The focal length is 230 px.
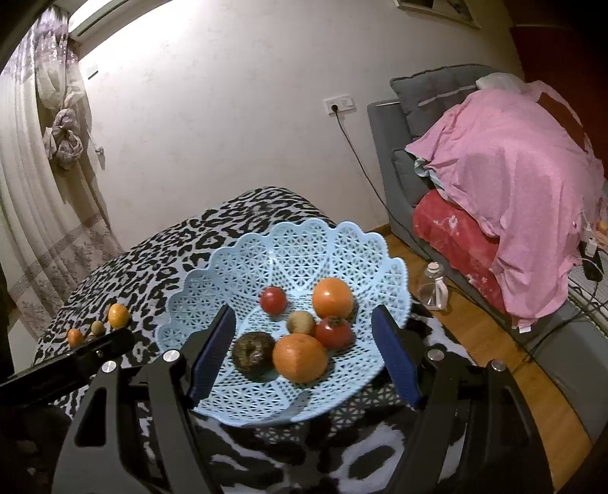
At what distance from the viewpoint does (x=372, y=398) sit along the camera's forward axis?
0.134 meters

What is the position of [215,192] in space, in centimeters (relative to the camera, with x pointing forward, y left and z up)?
(119.8, 47.3, 31.2)

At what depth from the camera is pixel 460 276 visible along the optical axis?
921 mm

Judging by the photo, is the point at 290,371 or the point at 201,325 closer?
the point at 290,371

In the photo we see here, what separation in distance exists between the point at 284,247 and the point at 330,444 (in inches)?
8.26

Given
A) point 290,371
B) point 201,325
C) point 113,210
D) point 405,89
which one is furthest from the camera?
point 113,210

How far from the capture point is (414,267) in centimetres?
121.1

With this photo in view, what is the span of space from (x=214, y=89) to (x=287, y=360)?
1304 millimetres

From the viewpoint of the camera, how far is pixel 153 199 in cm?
112.2

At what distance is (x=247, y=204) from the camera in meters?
0.538

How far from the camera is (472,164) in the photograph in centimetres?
71.1

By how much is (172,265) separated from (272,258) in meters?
0.231

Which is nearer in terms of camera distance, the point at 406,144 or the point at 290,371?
the point at 290,371

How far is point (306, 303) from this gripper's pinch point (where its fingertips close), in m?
0.106

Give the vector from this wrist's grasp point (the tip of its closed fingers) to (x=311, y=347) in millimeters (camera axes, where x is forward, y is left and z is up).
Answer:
(25, -6, -33)

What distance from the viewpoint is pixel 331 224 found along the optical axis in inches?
14.54

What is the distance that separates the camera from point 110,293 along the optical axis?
369 mm

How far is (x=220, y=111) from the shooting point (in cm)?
102.1

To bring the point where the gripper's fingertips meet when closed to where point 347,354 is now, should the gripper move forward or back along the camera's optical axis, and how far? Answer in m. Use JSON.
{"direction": "forward", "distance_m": 0.038}

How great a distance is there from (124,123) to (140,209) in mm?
535

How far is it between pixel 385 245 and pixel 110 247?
154.5 cm

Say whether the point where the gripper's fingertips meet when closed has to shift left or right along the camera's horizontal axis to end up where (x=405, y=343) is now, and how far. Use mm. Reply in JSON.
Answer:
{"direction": "right", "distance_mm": 39}

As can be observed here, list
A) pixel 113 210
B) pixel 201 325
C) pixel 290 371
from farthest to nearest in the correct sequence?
pixel 113 210, pixel 201 325, pixel 290 371

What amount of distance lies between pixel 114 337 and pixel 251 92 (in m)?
1.268

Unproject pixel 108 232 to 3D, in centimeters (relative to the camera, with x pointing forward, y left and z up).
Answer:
(107.1, 118.1, 10.3)

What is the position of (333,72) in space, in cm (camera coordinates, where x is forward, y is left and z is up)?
(104.4, -18.5, 100.8)

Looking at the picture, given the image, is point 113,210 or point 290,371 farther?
point 113,210
